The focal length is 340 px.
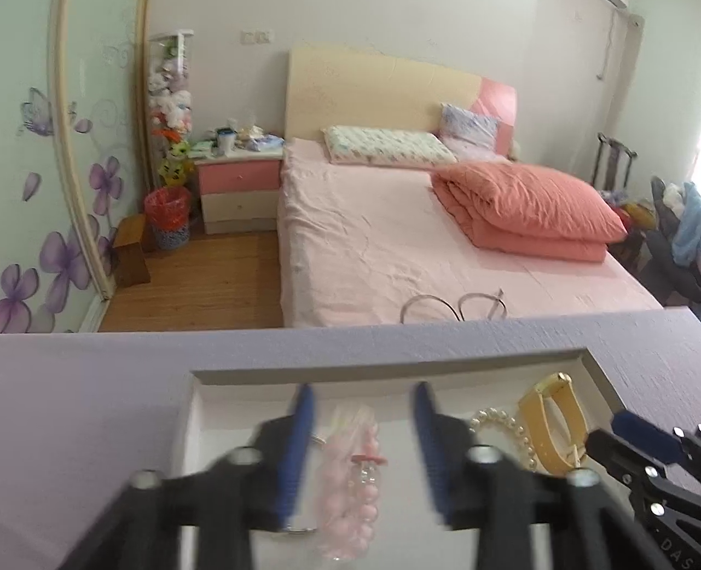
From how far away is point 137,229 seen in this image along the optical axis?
138.9cm

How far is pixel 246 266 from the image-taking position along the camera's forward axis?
61.85 inches

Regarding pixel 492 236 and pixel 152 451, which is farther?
pixel 492 236

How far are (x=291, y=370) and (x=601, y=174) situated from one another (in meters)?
2.69

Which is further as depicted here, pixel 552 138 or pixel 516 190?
pixel 552 138

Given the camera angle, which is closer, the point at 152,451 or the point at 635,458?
the point at 635,458

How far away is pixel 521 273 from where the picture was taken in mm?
982

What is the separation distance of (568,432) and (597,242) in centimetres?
120.1

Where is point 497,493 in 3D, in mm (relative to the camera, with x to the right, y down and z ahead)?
(33, 46, 59)

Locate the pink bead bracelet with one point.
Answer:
(349, 496)

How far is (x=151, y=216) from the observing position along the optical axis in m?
1.50

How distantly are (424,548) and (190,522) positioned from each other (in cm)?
14.9

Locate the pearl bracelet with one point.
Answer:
[503, 436]

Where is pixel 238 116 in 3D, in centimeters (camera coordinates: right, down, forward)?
(-65.6, -99.2, 172.2)

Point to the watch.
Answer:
[555,425]

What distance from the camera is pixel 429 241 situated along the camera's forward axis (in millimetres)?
1064

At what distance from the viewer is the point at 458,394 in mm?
231

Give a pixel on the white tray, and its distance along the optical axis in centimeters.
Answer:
(393, 373), 22.3 centimeters

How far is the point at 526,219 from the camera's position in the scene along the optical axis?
3.171 feet

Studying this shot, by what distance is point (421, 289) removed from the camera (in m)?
0.85

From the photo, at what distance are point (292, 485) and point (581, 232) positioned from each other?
1281 millimetres
